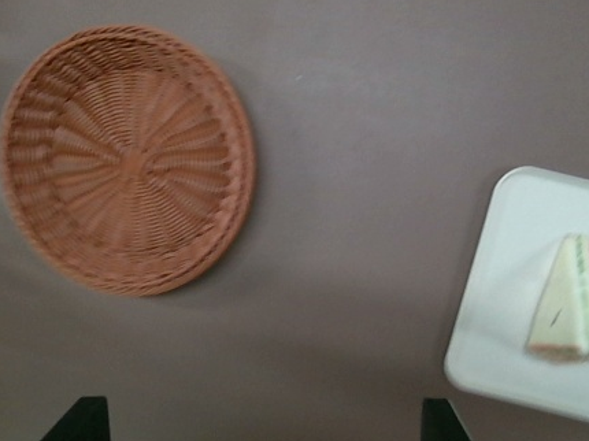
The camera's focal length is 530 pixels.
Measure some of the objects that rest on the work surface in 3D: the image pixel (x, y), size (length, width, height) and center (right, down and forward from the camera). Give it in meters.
brown wicker basket: [128, 155], [0.286, 0.282, 0.055], [-0.183, -0.063, 0.612] m

